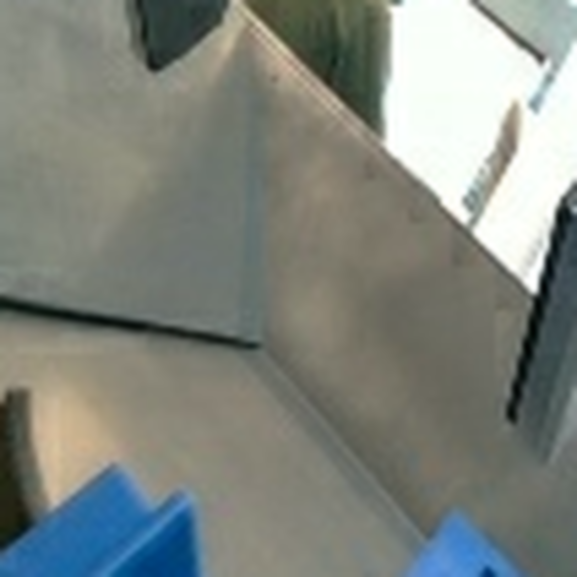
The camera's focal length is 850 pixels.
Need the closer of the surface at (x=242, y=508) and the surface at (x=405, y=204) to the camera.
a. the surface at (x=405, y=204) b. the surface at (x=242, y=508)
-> b
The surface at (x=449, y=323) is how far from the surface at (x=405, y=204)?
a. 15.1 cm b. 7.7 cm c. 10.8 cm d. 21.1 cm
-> b
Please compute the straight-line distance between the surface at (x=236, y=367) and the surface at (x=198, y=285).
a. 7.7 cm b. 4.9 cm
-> b
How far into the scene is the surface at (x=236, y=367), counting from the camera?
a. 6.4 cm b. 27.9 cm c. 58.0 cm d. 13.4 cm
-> c
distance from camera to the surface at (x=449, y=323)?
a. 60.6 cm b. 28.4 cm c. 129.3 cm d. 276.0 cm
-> a
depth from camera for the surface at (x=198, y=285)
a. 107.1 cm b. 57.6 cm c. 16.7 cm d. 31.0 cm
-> b
